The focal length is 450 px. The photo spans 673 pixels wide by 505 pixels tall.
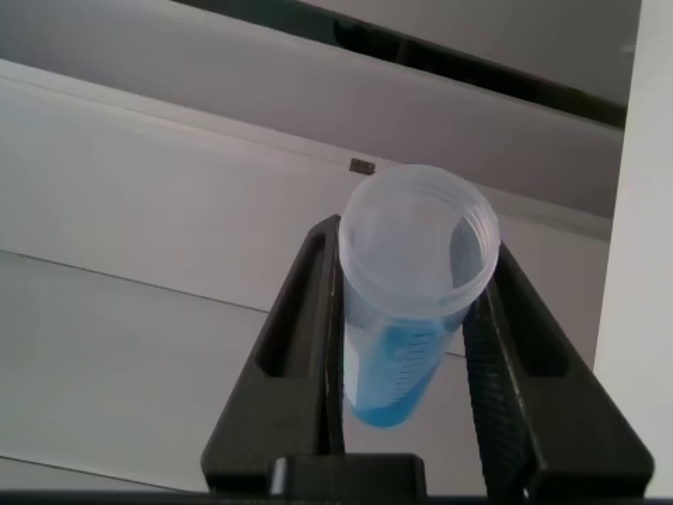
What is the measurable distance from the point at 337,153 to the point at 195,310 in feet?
1.632

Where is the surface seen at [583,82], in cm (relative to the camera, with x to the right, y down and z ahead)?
(75.6, -52.0, 134.1)

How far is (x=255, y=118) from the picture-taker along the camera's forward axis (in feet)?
3.225

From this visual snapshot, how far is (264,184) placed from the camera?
812 mm

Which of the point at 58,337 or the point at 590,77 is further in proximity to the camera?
the point at 590,77

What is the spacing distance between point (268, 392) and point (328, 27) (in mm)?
1371

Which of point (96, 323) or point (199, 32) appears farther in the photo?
point (96, 323)

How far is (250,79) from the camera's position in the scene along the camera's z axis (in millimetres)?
937

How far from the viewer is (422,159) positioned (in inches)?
39.56

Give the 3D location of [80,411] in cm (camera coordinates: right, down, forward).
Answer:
(-53.8, 33.5, 97.1)

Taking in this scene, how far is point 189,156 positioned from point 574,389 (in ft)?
2.606

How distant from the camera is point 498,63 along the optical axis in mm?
1321

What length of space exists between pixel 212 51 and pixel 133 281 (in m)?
0.521

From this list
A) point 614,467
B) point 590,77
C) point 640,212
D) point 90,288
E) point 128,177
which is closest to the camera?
point 614,467

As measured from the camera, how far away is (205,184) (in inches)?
32.44

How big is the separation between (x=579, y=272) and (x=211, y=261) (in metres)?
0.736

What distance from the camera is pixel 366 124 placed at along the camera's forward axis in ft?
3.193

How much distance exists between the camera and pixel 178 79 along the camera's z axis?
0.949 meters

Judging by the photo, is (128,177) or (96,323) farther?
(96,323)

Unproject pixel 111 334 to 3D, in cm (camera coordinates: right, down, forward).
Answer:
(-48.8, 17.8, 100.3)

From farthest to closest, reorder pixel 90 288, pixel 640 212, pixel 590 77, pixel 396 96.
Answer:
pixel 590 77
pixel 90 288
pixel 396 96
pixel 640 212

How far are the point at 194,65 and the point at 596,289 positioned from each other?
3.035 feet

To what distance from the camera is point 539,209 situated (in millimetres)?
811
